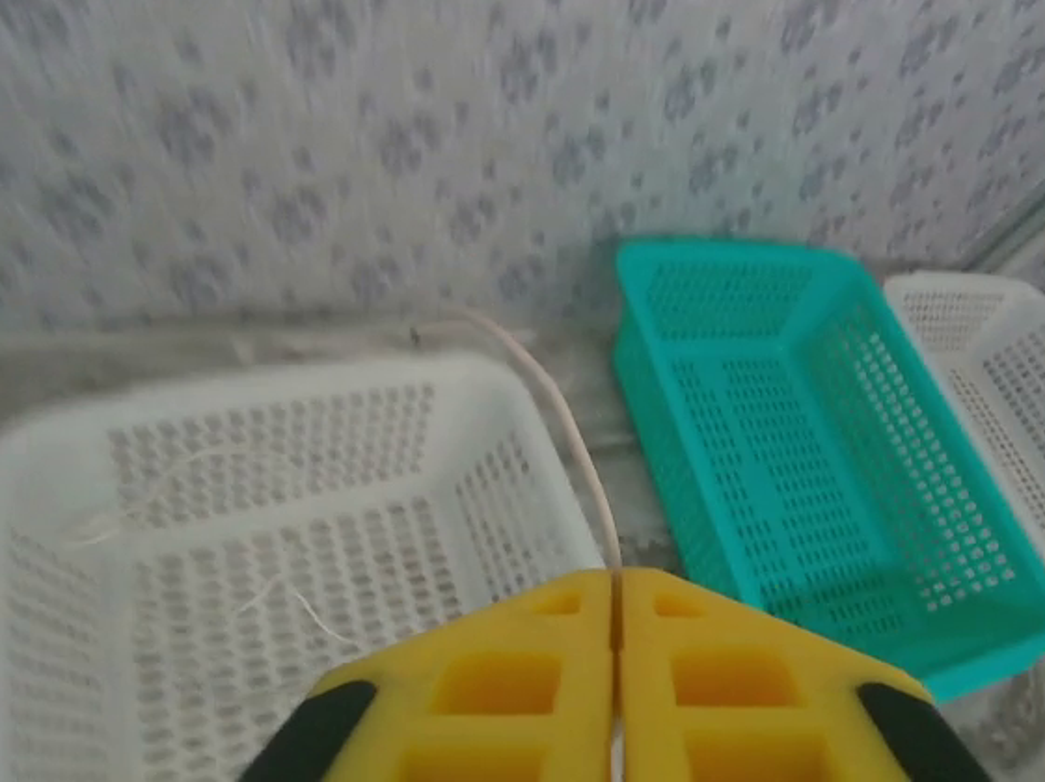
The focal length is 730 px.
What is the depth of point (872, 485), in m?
0.629
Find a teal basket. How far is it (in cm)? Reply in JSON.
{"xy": [829, 494], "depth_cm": 62.5}
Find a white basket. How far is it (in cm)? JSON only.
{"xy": [395, 494], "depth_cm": 47.1}
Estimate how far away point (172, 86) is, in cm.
36.5
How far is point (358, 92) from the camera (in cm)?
40.3
